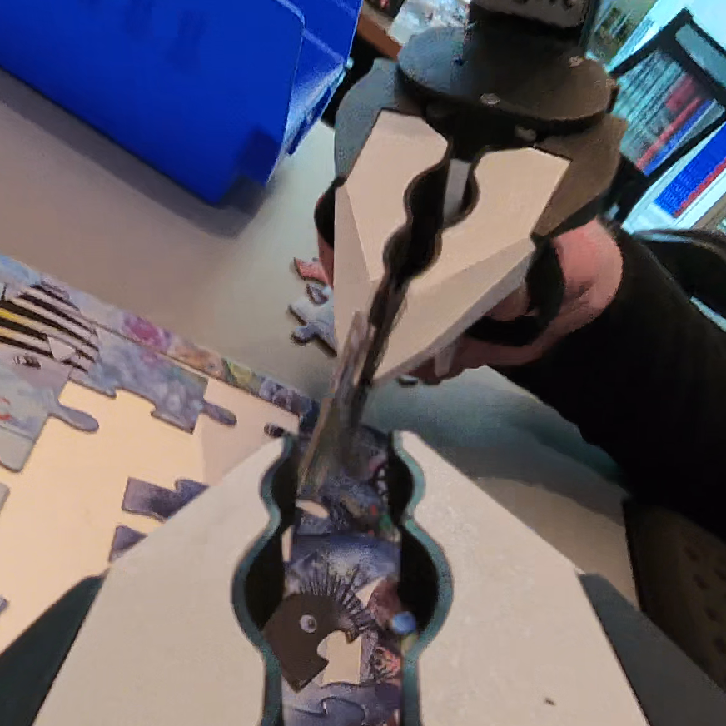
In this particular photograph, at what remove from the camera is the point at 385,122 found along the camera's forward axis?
239mm

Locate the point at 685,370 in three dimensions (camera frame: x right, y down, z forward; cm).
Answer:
(17.4, 1.1, 37.6)

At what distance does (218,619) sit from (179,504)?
151 millimetres

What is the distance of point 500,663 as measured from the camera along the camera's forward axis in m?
0.074

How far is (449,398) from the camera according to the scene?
0.387 meters

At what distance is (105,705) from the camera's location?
6.7 cm

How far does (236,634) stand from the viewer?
0.078m

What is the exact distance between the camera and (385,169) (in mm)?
222

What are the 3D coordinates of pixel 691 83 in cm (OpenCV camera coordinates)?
(99.7, -79.0, 232.9)

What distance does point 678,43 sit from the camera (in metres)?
2.372

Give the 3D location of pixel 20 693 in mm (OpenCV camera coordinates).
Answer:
(-39, 38, 68)

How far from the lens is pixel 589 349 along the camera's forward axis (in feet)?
1.204

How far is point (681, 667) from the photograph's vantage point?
0.243ft
